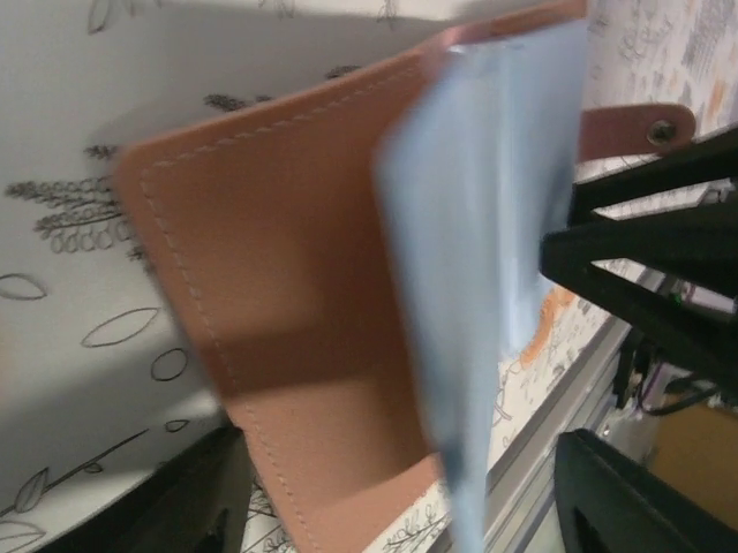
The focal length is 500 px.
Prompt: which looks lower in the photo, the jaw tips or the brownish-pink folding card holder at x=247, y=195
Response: the jaw tips

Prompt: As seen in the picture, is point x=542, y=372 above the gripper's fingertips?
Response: yes

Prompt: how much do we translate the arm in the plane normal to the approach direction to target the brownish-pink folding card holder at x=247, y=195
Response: 0.026 m to the left, 0.048 m up

